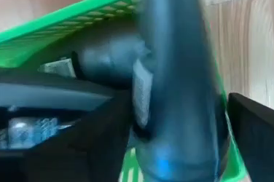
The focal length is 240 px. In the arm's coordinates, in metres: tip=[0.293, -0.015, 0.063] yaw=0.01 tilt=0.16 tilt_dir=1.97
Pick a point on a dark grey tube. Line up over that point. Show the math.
Dark grey tube: pixel (175, 73)
Spot straight below the gripper: (180, 101)
Gap right in the picture ≈ -0.003 m
Gap up in the picture ≈ 0.019 m
Picture right, in the arm's axes = (cos(yaw), sin(yaw)) = (cos(0.01), sin(0.01)) = (1.000, 0.010)
Picture up, in the arm's axes = (-sin(yaw), cos(yaw)) = (-0.010, 1.000)
Move = gap right × picture right + gap up × picture up = -0.003 × (1.000, 0.010) + 0.019 × (-0.010, 1.000) = (-0.003, 0.019) m
Goal = tip + move = (0.293, -0.015) + (-0.003, 0.019) = (0.290, 0.004) m
Distance to move = √((-0.003)² + 0.019²) = 0.019 m
Lined up before the move (within 0.02 m)? 0.019 < 0.02, so yes
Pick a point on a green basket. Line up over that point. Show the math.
Green basket: pixel (70, 22)
Spot straight below the gripper: (180, 101)
Gap right in the picture ≈ -0.053 m
Gap up in the picture ≈ 0.036 m
Picture right, in the arm's axes = (cos(yaw), sin(yaw)) = (cos(0.01), sin(0.01)) = (1.000, 0.010)
Picture up, in the arm's axes = (-sin(yaw), cos(yaw)) = (-0.010, 1.000)
Move = gap right × picture right + gap up × picture up = -0.053 × (1.000, 0.010) + 0.036 × (-0.010, 1.000) = (-0.053, 0.035) m
Goal = tip + move = (0.293, -0.015) + (-0.053, 0.035) = (0.240, 0.020) m
Distance to move = √((-0.053)² + 0.035²) = 0.064 m
Lined up before the move (within 0.02 m)? 0.064 ≥ 0.02, so no
